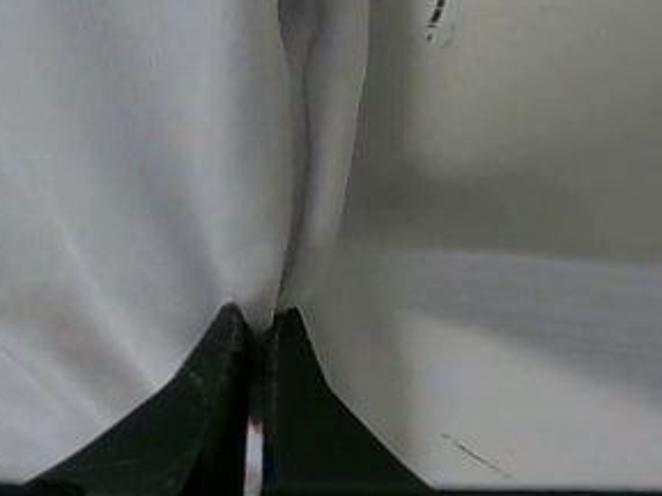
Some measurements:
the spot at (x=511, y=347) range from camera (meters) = 0.152
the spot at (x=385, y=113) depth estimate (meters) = 0.130
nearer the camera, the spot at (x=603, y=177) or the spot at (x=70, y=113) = spot at (x=603, y=177)
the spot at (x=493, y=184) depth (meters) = 0.130
